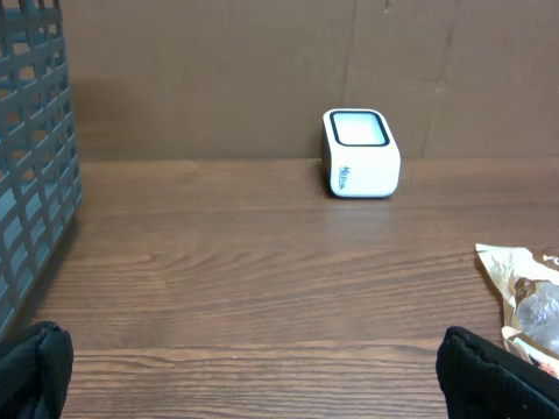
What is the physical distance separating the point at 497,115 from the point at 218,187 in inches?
18.17

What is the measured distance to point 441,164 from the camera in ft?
2.059

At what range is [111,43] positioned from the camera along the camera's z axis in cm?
52.9

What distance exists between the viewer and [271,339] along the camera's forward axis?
305 millimetres

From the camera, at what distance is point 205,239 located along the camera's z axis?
420 mm

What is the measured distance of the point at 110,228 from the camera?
0.430m

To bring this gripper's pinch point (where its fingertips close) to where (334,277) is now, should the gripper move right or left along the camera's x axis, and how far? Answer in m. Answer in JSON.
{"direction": "right", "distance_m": 0.062}

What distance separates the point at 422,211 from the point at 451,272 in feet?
0.400

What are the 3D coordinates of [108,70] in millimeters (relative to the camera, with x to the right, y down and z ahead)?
(-255, -208, 546)

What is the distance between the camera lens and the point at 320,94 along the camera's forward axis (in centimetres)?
58.9

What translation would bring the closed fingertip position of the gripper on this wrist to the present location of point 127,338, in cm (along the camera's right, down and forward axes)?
(-11.5, 7.0, 20.1)

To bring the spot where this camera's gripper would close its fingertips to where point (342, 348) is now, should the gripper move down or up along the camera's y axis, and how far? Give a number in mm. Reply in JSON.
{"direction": "down", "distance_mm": 75}

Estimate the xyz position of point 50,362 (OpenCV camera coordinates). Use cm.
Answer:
(-5.4, 3.6, 8.5)

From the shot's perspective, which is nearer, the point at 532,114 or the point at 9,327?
the point at 9,327

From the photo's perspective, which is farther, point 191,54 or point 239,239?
point 191,54

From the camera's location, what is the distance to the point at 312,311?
33.4 cm

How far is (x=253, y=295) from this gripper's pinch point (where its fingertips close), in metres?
0.257

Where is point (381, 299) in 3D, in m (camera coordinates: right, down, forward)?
(0.092, 0.082, 0.351)

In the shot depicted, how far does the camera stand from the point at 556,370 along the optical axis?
0.253 m

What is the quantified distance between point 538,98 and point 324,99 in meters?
0.337

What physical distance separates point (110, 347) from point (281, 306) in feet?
0.476

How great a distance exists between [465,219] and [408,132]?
0.203 meters

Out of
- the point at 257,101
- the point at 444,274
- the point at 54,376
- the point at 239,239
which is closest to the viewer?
the point at 54,376

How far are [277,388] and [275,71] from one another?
0.447 meters

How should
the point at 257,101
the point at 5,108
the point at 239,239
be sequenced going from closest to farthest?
the point at 5,108 < the point at 239,239 < the point at 257,101

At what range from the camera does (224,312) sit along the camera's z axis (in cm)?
32.7
